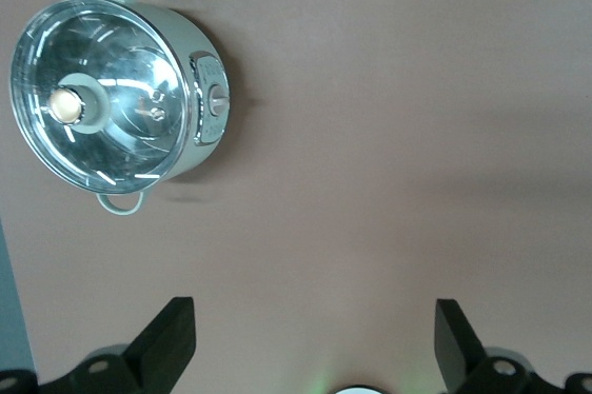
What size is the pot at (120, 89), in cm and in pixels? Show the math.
True size ≈ 26.5 cm
Edge pixels: (47, 166), (184, 17)
Size in pixels = √((184 - 47)² + (166 - 17)²) = 202 px
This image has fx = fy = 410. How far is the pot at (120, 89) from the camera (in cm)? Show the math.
Distance from the camera = focal length × true size / size in pixels = 410 × 26.5 / 202 = 53.8 cm
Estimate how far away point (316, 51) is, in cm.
57.6
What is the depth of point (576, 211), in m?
0.58
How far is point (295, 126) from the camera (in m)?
0.61
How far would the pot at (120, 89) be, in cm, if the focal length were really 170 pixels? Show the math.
Distance from the camera = focal length × true size / size in pixels = 170 × 26.5 / 202 = 22.3 cm
